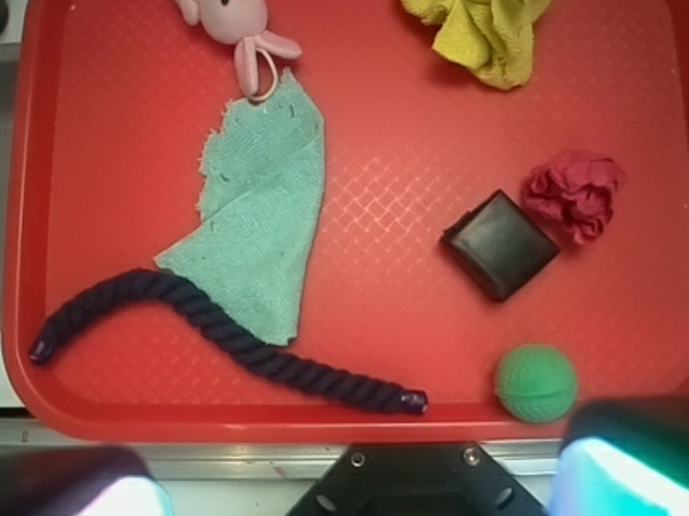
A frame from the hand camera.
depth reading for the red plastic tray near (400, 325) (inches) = 11
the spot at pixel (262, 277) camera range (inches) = 11
